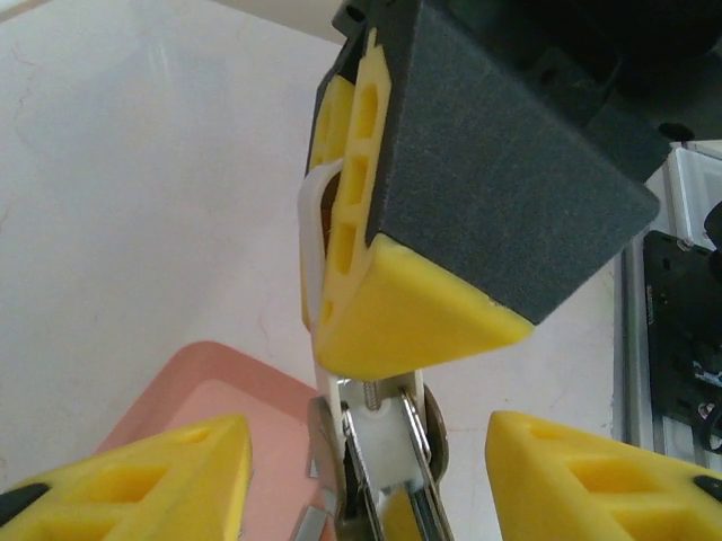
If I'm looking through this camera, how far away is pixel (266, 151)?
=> Roughly 0.433 m from the viewpoint.
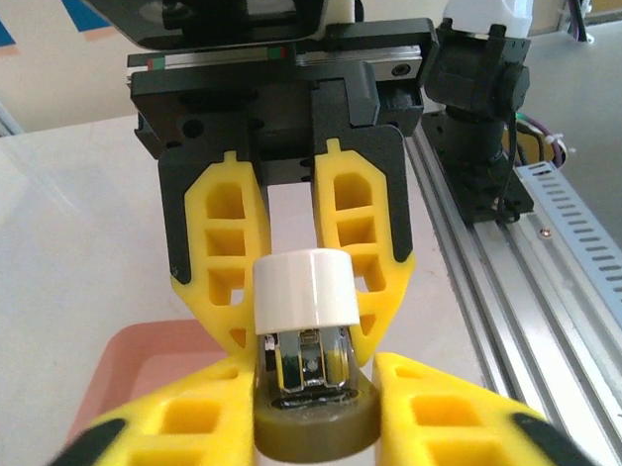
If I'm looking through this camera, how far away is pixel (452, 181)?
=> Roughly 0.415 m from the viewpoint.
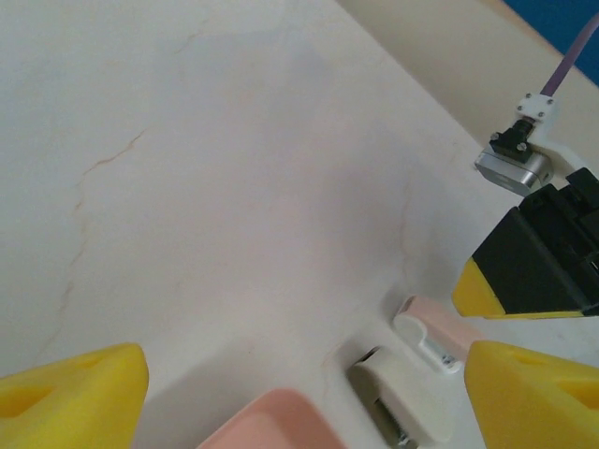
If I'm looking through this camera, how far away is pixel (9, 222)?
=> Roughly 0.215 m from the viewpoint.
